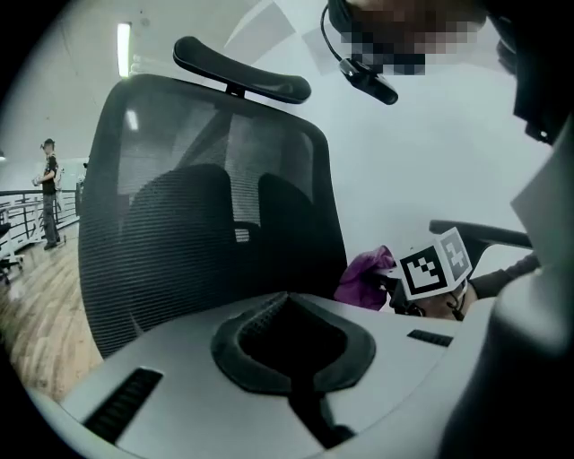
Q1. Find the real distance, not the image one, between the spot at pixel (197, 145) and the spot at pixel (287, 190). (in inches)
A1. Roughly 7 inches

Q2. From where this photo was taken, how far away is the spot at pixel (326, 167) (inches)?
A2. Roughly 13 inches

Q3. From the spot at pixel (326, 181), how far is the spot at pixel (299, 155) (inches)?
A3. Roughly 4 inches

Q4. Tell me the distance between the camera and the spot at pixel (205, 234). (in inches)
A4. Roughly 6 inches

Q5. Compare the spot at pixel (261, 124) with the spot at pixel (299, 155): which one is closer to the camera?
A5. The spot at pixel (261, 124)

